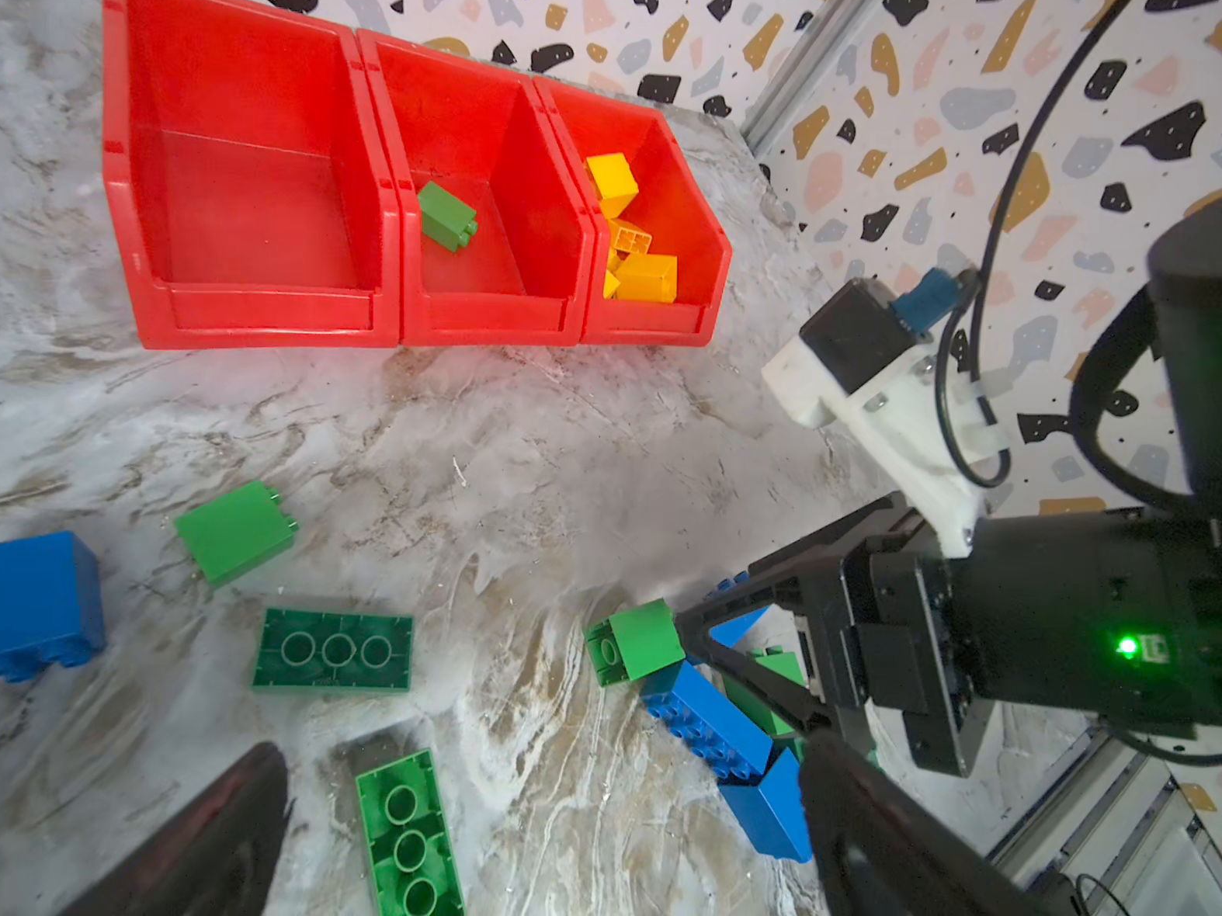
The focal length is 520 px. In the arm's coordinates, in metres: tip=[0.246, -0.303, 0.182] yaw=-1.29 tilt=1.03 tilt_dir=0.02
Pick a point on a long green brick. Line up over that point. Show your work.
Long green brick: pixel (406, 831)
Spot straight below the gripper: (391, 786)
Gap right in the image ≈ 0.008 m
Gap up in the image ≈ -0.016 m
Image right, in the arm's axes = (cos(yaw), sin(yaw)) = (cos(-1.29), sin(-1.29)) = (0.277, -0.961)
Image up, in the arm's axes = (-sin(yaw), cos(yaw)) = (0.961, 0.277)
Move = gap right * image right + gap up * image up = 0.008 * (0.277, -0.961) + (-0.016) * (0.961, 0.277) = (-0.013, -0.012) m
Goal = tip + move = (0.246, -0.303) + (-0.013, -0.012) = (0.233, -0.315) m
Distance to move = sqrt((-0.013)^2 + (-0.012)^2) = 0.018 m
Lined up before moving (within 0.02 m)? 0.018 < 0.02, so yes
